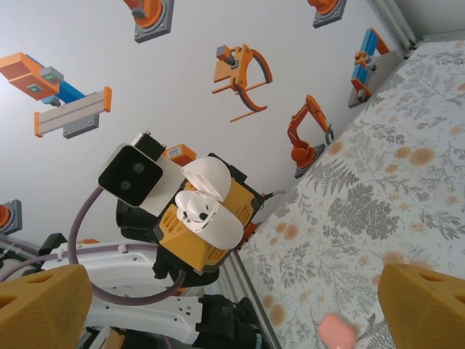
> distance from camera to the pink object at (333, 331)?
~17.5 inches
